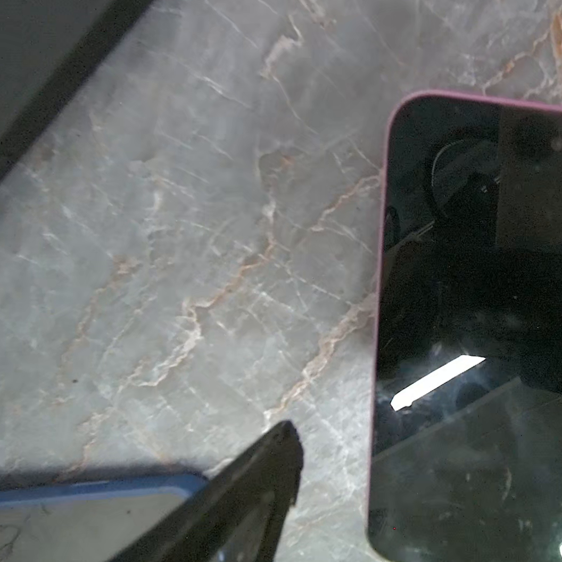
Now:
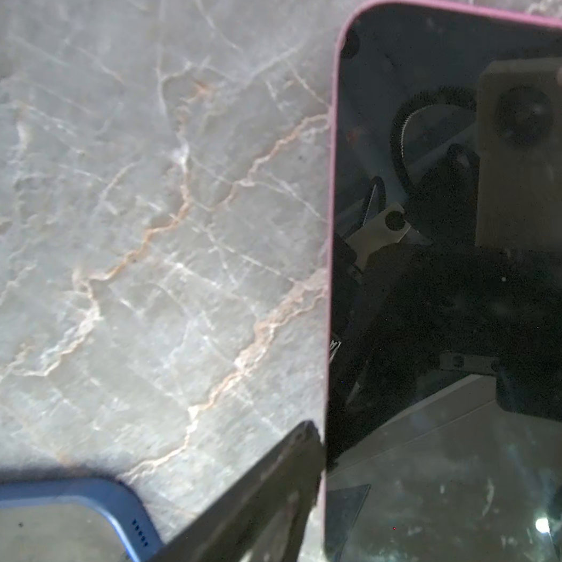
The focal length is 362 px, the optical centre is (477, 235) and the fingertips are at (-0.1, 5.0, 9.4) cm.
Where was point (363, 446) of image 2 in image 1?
[402, 440]
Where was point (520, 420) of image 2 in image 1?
[535, 415]
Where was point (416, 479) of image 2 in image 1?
[447, 468]
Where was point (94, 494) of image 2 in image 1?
[186, 486]
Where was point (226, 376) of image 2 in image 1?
[295, 384]
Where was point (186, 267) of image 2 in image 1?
[268, 295]
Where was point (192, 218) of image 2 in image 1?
[275, 257]
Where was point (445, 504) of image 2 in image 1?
[471, 491]
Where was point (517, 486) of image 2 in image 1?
[532, 474]
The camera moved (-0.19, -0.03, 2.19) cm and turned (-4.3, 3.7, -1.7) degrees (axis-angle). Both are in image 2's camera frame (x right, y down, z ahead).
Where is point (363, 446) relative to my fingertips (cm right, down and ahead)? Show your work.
Same point in image 1: (402, 440)
Lens distortion: small, but non-square pixels can throw off triangulation
Estimated depth ≈ 9.7 cm
Right of the camera ≈ -3.1 cm
Down from the camera ≈ 5.3 cm
Offset = (right, down, depth) − fingertips = (-3.1, 5.3, 9.7) − (-0.1, 5.0, 9.4) = (-3.0, 0.3, 0.3) cm
Between the fingers? maybe
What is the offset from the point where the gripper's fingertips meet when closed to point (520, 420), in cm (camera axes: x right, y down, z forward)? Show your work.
Same point in image 1: (535, 415)
Lens distortion: small
With the camera's turn undone = (535, 415) rotated by (4.3, -3.7, 1.7) degrees = (505, 382)
Shift in y = 382 − 420 = -38 px
Pixels from centre = 382 − 235 = 147 px
Depth = (focal length × move down − pixels from centre × move ahead) ÷ shift = (362 × (-0.03) − 147 × 2.19) ÷ (-38) = (-10.86 − 321.93) ÷ (-38) = -332.79 ÷ (-38) = 8.8 cm
Right of the camera ≈ 1.0 cm
Down from the camera ≈ 4.2 cm
Offset = (right, down, depth) − fingertips = (1.0, 4.2, 8.8) − (-0.1, 5.0, 9.4) = (1.1, -0.8, -0.6) cm
Between the fingers? maybe
